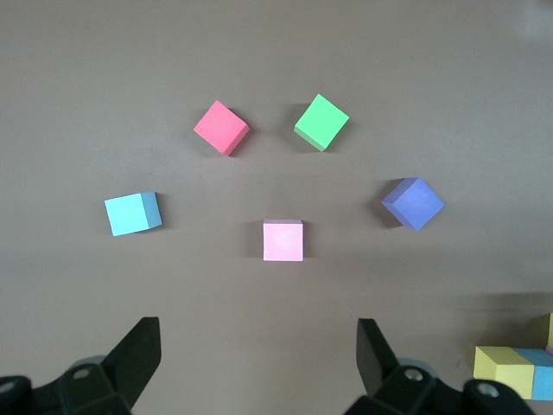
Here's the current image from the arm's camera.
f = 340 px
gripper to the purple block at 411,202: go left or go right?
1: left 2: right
2: right
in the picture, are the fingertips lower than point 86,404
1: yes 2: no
2: no
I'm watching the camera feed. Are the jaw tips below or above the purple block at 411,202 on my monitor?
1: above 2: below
2: below
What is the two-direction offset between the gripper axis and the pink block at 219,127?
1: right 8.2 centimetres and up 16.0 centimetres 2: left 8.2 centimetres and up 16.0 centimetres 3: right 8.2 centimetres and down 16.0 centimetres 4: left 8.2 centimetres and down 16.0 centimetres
2: left 8.2 centimetres and up 16.0 centimetres
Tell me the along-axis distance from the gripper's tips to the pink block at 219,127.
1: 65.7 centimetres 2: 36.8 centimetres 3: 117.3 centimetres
2: 36.8 centimetres
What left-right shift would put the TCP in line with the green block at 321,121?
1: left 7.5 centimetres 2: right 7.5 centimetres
2: right 7.5 centimetres
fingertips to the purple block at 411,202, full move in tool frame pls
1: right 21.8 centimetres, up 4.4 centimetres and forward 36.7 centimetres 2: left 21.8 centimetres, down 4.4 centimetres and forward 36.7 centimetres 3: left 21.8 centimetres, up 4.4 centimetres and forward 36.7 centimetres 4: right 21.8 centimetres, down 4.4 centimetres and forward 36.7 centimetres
1: right 21.8 centimetres, up 4.4 centimetres and forward 36.7 centimetres
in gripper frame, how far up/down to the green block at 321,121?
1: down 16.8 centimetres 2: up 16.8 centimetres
2: up 16.8 centimetres
